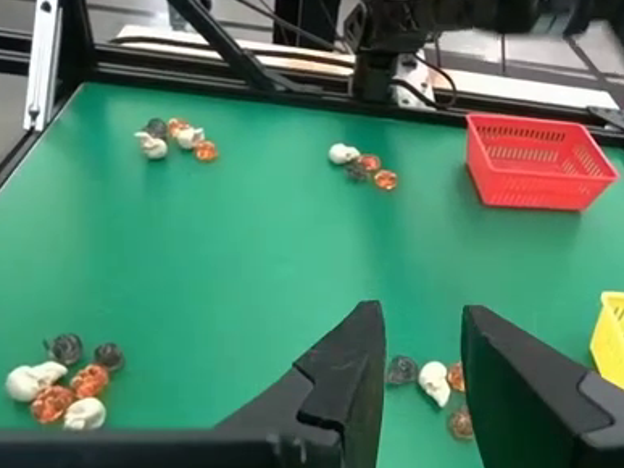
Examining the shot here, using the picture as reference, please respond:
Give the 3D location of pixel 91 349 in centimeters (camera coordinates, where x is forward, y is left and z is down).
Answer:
(40.1, 15.8, 8.4)

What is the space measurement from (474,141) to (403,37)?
0.488 feet

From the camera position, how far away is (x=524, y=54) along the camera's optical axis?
304.5 cm

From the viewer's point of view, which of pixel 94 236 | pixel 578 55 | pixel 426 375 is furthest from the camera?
pixel 578 55

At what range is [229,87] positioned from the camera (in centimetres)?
66.9

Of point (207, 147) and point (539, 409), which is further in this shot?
point (207, 147)

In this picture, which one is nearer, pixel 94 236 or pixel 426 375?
pixel 426 375

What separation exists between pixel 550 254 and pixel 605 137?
272 mm

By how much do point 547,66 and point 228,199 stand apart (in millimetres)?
2975

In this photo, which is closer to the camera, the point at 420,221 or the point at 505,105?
the point at 420,221

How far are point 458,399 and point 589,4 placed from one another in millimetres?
296

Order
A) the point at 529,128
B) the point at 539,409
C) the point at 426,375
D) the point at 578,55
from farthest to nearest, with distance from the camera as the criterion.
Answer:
1. the point at 578,55
2. the point at 529,128
3. the point at 426,375
4. the point at 539,409

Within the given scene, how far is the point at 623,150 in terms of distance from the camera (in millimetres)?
683

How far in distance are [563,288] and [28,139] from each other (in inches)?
22.18

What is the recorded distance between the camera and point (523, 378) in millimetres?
68

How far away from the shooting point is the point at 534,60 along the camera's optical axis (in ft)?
9.845

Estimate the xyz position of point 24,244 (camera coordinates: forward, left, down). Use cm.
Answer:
(47.1, 23.9, 0.9)

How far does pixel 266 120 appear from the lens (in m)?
0.647

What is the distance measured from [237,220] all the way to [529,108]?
1.504 ft

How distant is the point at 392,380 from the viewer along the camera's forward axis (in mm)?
392

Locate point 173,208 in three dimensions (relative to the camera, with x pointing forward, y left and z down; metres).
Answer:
(0.519, 0.130, -0.024)

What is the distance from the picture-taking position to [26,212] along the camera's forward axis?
49.9 centimetres

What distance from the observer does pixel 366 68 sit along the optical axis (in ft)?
2.153
